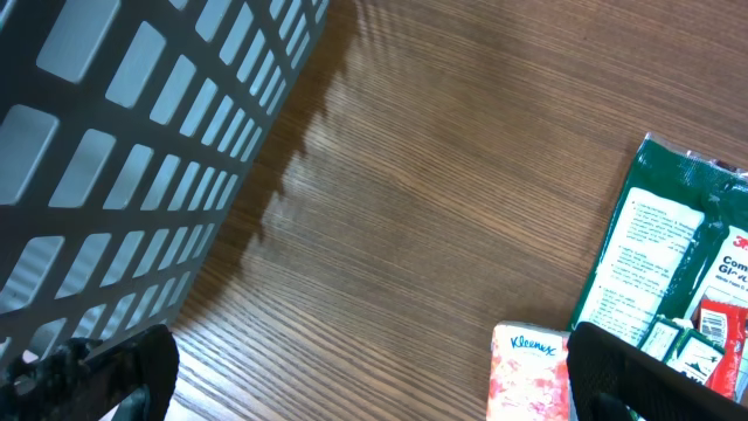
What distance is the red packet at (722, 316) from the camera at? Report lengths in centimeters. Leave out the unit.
26.7
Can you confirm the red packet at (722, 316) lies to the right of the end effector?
Yes.
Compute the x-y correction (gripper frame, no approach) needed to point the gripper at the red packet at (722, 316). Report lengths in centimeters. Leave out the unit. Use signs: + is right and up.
[24.8, -11.2]
